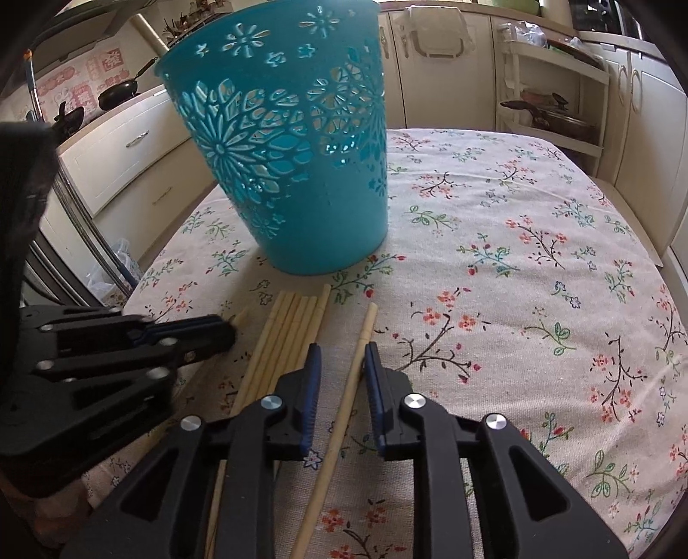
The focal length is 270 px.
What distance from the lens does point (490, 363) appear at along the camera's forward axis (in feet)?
0.36

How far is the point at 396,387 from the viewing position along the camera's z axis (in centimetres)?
8.9

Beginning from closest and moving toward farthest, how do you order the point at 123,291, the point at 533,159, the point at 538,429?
the point at 538,429
the point at 533,159
the point at 123,291

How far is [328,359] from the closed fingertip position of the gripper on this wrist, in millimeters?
9

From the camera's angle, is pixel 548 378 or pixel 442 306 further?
pixel 442 306

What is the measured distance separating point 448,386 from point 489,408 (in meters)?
0.02

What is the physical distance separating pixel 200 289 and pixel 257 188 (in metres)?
0.11

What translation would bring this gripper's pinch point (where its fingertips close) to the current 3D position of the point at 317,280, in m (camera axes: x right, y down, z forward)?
(-0.018, -0.042, 0.042)

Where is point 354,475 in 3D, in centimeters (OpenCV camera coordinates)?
(0.5, 7.9, 9.1)

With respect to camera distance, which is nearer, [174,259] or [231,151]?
[231,151]

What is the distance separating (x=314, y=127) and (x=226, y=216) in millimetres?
190

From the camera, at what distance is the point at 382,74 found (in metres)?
0.11

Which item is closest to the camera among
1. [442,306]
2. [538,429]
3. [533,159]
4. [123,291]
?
[538,429]

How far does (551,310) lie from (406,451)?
120 mm

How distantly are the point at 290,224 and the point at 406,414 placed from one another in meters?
0.11

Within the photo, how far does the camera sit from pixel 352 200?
0.14 metres

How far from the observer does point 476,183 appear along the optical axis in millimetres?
212

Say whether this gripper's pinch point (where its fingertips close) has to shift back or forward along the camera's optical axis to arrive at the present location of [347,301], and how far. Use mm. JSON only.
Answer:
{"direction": "forward", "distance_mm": 26}

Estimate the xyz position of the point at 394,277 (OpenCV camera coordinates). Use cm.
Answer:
(3.1, -0.6, 16.0)

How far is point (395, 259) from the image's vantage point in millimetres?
170

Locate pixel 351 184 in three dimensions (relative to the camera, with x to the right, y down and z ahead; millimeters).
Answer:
(4, -54, 131)

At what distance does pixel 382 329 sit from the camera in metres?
0.14

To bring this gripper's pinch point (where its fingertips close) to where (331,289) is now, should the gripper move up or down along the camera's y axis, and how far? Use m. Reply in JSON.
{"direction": "up", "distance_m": 0.036}

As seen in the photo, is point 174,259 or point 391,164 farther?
point 391,164

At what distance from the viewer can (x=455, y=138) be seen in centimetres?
28.8

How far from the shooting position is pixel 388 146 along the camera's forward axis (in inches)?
11.62

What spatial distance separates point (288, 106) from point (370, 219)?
3.40 inches
